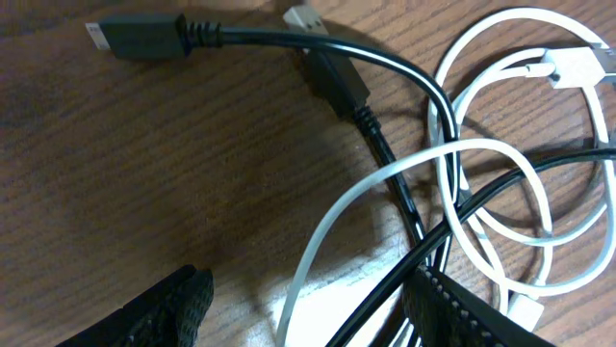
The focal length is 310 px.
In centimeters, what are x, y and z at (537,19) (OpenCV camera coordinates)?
(8.2, -5.6, 11.2)

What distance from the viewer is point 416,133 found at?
0.109m

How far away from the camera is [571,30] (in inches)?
4.45

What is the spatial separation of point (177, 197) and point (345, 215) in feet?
0.180

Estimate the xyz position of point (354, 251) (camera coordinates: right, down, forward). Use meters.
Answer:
(0.016, 0.027, 0.110)

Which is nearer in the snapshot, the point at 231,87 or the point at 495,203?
the point at 231,87

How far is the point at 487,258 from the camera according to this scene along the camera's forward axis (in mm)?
120

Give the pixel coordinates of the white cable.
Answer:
(478,145)

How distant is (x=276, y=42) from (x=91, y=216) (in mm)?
76

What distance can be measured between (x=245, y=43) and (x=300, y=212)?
55mm

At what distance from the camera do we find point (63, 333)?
0.096 m

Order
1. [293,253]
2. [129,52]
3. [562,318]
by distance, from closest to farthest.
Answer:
[129,52] → [293,253] → [562,318]

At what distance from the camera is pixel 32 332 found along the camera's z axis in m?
0.095

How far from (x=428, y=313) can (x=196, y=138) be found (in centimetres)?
8.5

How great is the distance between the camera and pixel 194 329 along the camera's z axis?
0.093 meters

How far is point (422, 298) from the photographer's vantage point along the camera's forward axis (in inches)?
3.63

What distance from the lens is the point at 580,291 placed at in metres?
0.131

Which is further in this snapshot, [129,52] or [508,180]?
[508,180]
